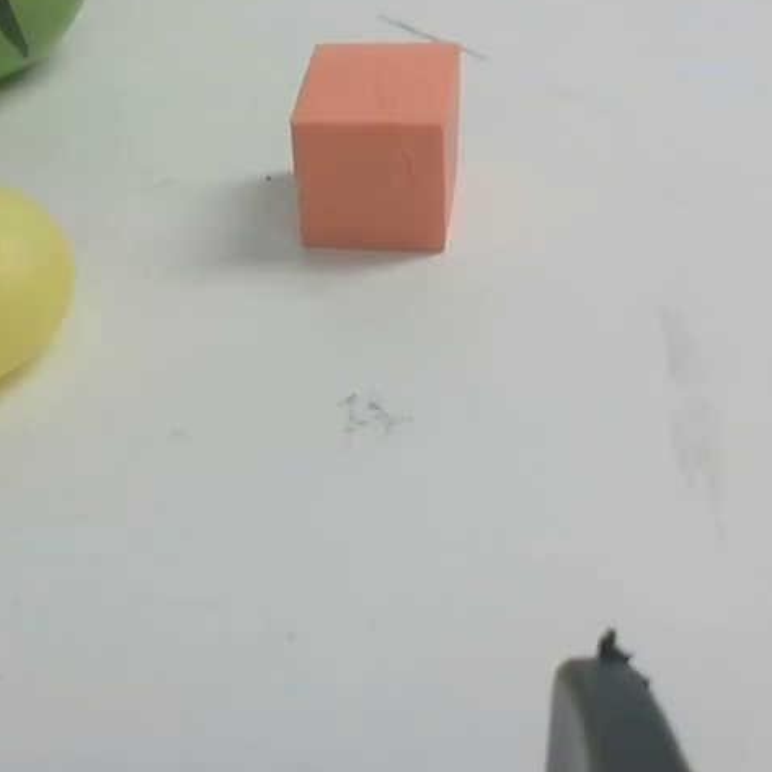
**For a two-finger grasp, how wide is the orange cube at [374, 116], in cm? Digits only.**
3.5

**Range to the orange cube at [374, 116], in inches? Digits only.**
12.4

